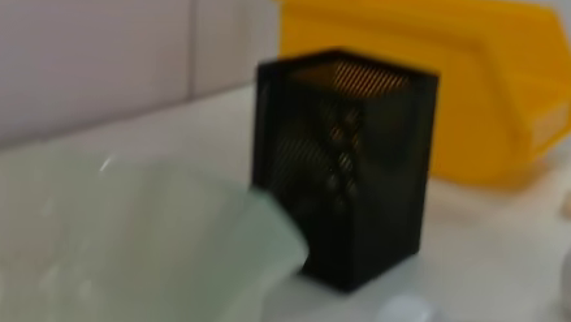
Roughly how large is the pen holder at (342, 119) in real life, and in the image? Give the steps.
Physical span ≈ 13.2 cm
Edges: (326, 284), (350, 54)
Span in pixels = √((350 - 326)² + (284 - 54)²) = 231 px
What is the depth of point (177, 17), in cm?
66.4
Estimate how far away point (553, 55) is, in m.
0.636
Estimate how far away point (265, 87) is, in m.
0.409
